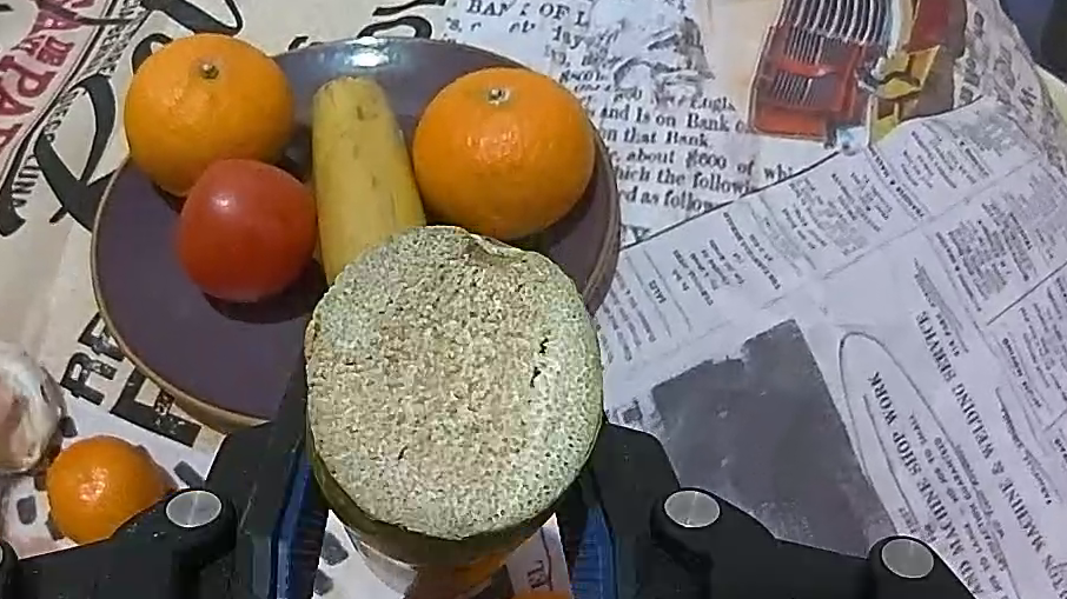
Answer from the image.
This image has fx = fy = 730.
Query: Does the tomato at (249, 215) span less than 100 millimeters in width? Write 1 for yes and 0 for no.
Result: 1
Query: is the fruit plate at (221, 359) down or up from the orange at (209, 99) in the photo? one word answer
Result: Down.
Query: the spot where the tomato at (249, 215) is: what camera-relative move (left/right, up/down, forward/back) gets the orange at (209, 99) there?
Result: 23 millimeters right / 41 millimeters down / 29 millimeters back.
